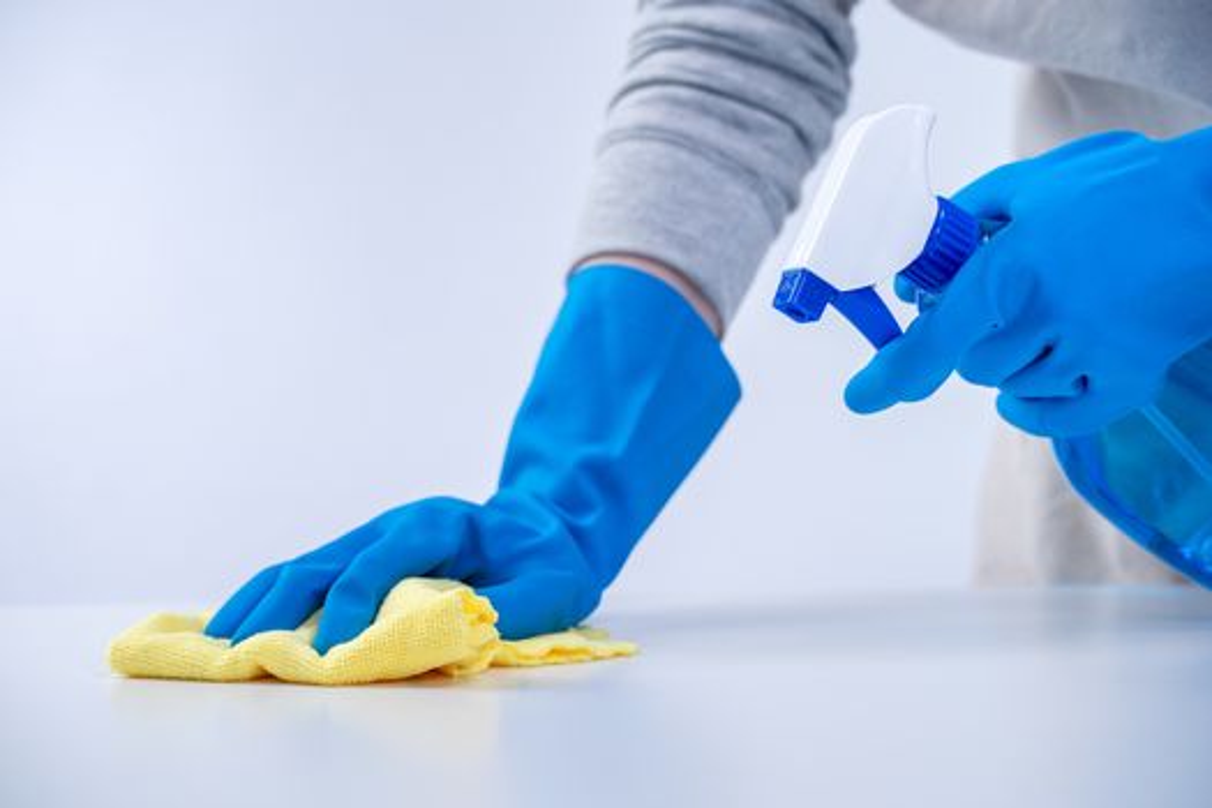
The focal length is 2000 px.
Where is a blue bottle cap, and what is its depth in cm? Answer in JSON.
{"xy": [945, 248], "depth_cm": 78.0}
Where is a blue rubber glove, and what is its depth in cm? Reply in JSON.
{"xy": [548, 483], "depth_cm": 98.5}
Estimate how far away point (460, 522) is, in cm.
88.8
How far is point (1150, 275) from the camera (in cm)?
81.4
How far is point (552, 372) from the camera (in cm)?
102.9
